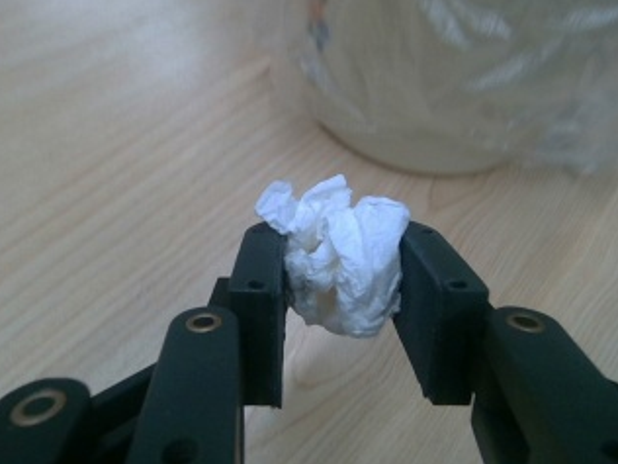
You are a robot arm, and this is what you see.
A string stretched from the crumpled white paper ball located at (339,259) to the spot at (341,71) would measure 105 millimeters.
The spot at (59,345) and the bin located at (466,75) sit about 169 millimeters from each other.
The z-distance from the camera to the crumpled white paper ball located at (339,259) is 93 millimeters.
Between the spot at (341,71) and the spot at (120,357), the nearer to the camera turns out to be the spot at (120,357).
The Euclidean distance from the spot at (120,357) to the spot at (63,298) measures 34 millimeters.
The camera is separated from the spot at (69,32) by 241 millimeters.
